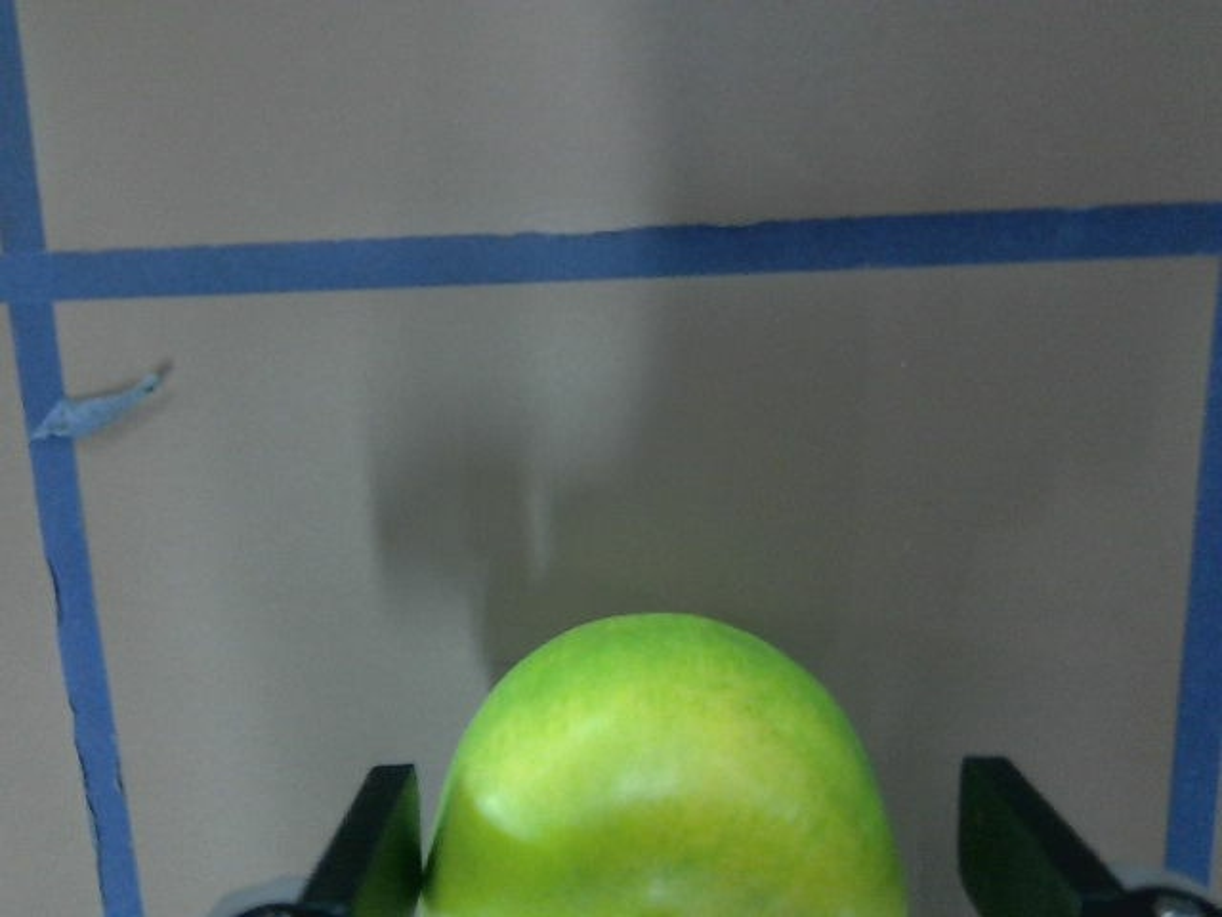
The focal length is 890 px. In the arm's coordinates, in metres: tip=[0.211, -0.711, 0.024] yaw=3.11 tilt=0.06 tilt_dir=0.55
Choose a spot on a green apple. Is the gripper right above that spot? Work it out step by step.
Green apple: at (655, 768)
Going straight down, the gripper lands at: (684, 779)
Offset right in the picture ≈ -0.005 m
Offset up in the picture ≈ 0.011 m
Picture right, in the arm's axes = (cos(yaw), sin(yaw)) = (cos(3.11), sin(3.11)) = (-1.000, 0.032)
Picture up, in the arm's axes = (-sin(yaw), cos(yaw)) = (-0.032, -1.000)
Move = offset right * picture right + offset up * picture up = -0.005 * (-1.000, 0.032) + 0.011 * (-0.032, -1.000) = (0.005, -0.011) m
New position = tip + move = (0.211, -0.711) + (0.005, -0.011) = (0.216, -0.722) m
Length of the move = sqrt(0.005^2 + (-0.011)^2) = 0.012 m
Lined up (within 0.02 m)? 0.012 < 0.02, so yes
